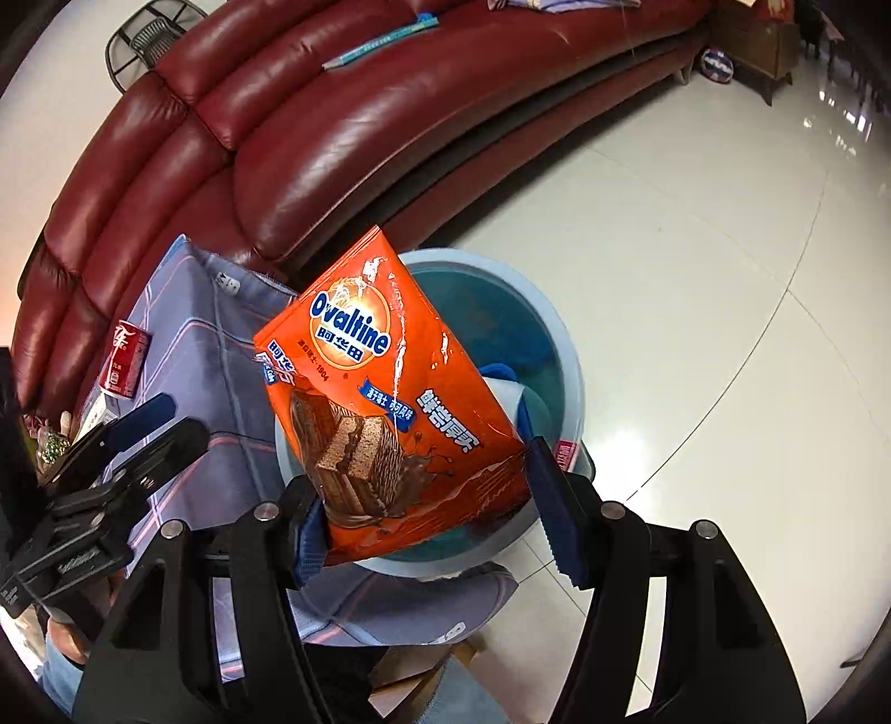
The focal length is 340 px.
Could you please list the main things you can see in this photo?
Sofa, snack packet, round tub, cloth, red can, grippers, tiled floor

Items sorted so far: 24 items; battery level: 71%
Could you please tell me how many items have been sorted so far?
So far, 24 items have been sorted.

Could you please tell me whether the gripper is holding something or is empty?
The gripper in front is holding something between its two jaws.

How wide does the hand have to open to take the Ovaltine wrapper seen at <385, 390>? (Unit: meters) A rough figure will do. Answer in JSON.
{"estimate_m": 0.06}

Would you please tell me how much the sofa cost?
I'm sorry, but the photo can't show how much the sofa cost.

